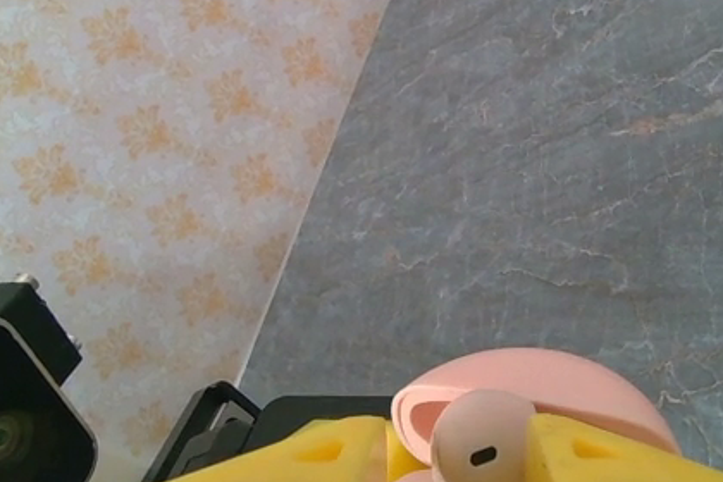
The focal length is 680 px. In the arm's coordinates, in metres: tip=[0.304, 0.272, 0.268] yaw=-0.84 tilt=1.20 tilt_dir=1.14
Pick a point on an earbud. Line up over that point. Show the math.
Earbud: pixel (479, 434)
Going straight down, the gripper lands at: (457, 445)
Error right in the image ~ 0.003 m
Error up in the image ~ 0.001 m
Image right, in the arm's axes = (cos(yaw), sin(yaw)) = (cos(-0.84), sin(-0.84)) = (0.667, -0.745)
Image up, in the arm's axes = (-sin(yaw), cos(yaw)) = (0.745, 0.667)
Move = error right * image right + error up * image up = 0.003 * (0.667, -0.745) + 0.001 * (0.745, 0.667) = (0.003, -0.002) m
Goal = tip + move = (0.304, 0.272) + (0.003, -0.002) = (0.307, 0.270) m
Length of the move = sqrt(0.003**2 + (-0.002)**2) = 0.004 m
Lined up before moving (within 0.02 m)? 0.004 < 0.02, so yes
